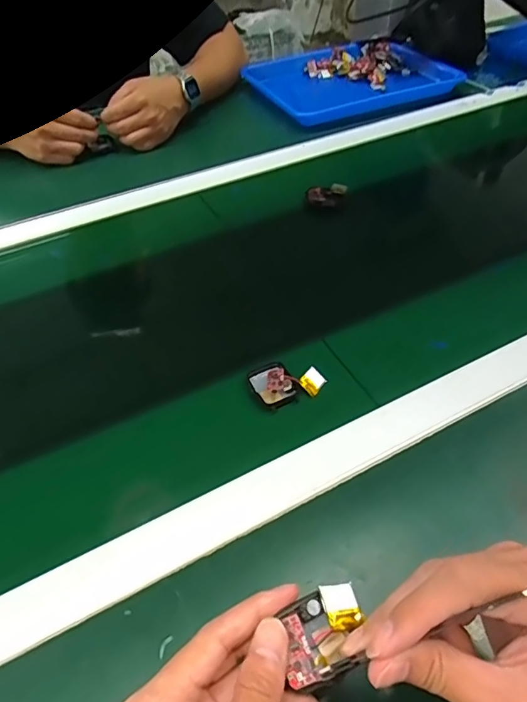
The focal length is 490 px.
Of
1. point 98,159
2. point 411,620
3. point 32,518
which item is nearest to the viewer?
point 411,620

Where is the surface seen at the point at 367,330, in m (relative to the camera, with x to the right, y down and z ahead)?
(0.141, -0.028, 0.667)

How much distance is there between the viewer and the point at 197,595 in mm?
322

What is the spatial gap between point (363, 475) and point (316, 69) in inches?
31.86

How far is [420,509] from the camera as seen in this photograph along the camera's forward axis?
14.08 inches

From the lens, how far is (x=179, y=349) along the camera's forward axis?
1086 millimetres

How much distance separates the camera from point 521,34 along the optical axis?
2.808 ft

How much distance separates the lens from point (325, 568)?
0.331 m

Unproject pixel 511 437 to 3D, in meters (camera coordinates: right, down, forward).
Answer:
(0.198, 0.070, 0.394)

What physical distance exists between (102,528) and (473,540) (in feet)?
0.868

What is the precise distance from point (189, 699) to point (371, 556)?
15.7cm

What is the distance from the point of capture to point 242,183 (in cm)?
101.3

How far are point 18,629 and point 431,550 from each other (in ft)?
0.976

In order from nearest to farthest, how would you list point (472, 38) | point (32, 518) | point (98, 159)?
point (32, 518)
point (98, 159)
point (472, 38)

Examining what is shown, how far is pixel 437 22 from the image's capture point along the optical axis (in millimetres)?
864

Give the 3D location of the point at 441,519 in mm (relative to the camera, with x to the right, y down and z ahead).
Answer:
(128, 122, 355)

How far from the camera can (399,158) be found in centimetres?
172.9

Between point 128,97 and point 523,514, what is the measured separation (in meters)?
0.691

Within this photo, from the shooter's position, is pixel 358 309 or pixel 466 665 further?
pixel 358 309

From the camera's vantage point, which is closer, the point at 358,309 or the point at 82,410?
the point at 82,410

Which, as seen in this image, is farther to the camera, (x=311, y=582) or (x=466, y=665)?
(x=311, y=582)

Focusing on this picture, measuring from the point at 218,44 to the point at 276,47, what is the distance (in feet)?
4.793

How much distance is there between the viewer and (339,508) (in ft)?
1.179
